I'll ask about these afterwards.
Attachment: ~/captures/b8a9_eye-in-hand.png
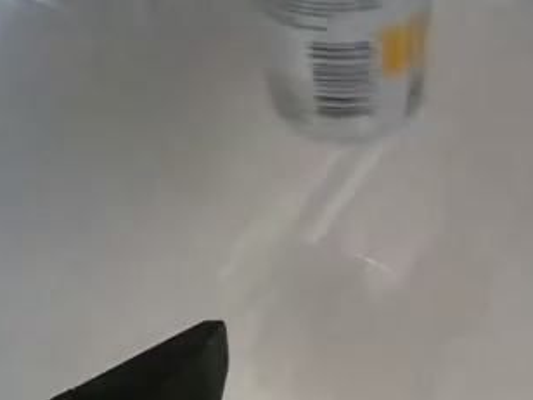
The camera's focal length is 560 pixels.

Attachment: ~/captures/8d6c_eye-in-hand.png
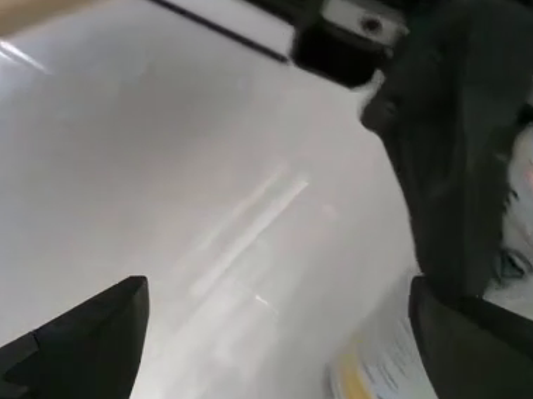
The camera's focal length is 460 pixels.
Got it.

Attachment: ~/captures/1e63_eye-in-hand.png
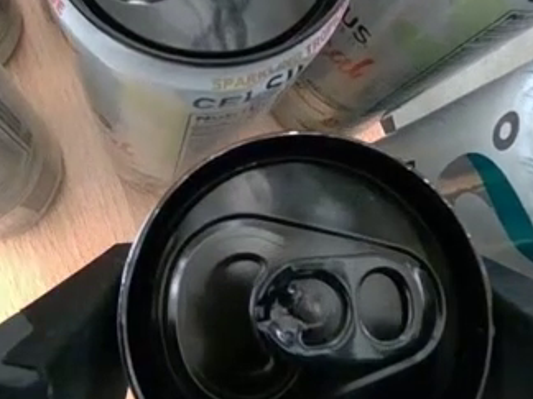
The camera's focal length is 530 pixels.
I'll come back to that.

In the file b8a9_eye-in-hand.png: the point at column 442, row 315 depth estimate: 23.8 centimeters
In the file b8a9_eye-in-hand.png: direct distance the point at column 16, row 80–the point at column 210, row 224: 14.1 centimeters
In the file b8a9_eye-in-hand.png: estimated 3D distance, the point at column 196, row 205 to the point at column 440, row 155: 13.1 centimeters
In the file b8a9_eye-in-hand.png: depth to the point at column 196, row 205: 27.6 centimeters
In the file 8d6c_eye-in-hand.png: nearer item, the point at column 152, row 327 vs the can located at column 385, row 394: the can located at column 385, row 394
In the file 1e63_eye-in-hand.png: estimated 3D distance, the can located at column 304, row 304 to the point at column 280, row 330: 0.5 centimeters
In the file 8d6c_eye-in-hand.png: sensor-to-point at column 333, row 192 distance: 34.0 centimeters
